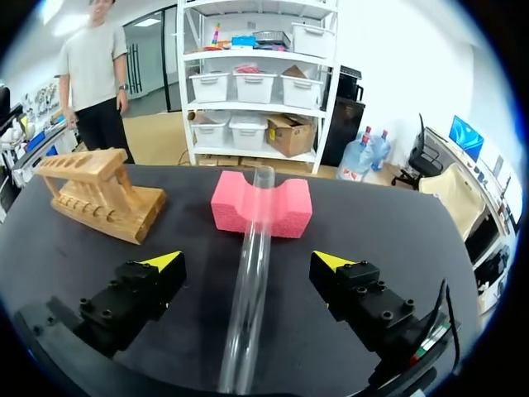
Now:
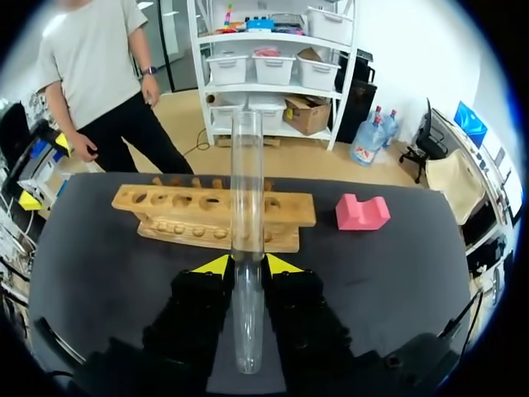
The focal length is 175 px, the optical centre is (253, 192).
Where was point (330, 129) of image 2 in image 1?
[315, 151]
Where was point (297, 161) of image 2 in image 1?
hidden
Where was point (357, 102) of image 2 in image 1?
[345, 122]
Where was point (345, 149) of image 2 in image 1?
[331, 172]
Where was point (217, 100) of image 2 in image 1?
[198, 117]
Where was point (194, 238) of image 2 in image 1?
[73, 211]
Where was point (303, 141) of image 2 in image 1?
[287, 163]
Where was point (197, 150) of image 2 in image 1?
hidden
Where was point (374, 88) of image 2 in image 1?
[363, 106]
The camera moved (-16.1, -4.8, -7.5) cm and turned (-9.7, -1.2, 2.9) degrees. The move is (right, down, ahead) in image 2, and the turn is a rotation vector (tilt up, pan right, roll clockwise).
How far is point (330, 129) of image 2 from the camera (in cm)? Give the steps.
Match in image 1: (315, 151)
Lens distortion: too large to triangulate
Depth by eye ≈ 153.8 cm
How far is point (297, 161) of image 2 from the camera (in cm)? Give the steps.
Match in image 1: hidden, so can't triangulate
Depth by eye ≈ 143.5 cm
